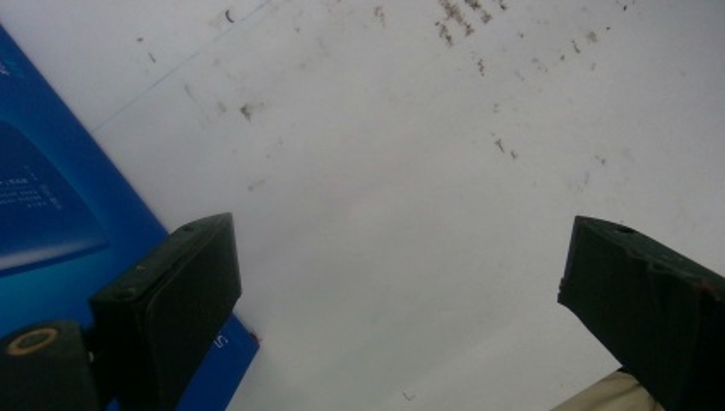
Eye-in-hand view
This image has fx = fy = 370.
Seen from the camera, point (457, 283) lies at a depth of 224 millimeters.
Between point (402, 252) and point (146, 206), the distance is 151 millimeters.
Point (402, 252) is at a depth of 221 millimeters.
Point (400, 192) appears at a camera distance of 216 millimeters.
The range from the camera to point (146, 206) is 212 millimeters.
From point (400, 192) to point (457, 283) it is 65 millimeters.
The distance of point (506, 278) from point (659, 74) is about 144 millimeters.
